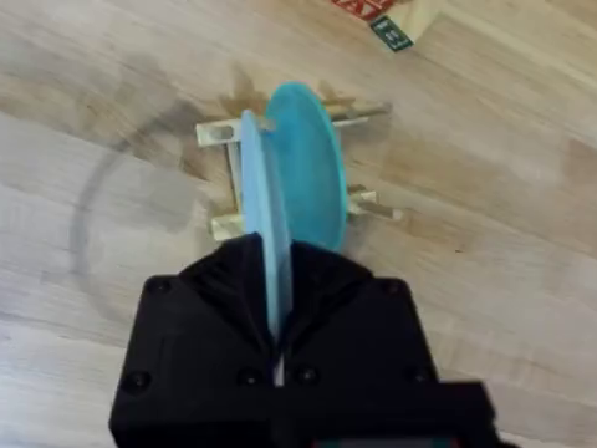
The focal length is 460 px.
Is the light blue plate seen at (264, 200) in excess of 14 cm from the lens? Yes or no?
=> Yes.
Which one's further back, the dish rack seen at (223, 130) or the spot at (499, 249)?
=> spot at (499, 249)
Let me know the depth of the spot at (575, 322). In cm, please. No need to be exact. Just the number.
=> 45
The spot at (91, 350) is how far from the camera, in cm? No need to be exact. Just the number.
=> 32
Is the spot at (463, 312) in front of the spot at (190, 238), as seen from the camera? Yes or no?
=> No.
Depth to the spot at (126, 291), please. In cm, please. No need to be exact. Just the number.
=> 32
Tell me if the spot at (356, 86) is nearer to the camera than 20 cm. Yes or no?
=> No.
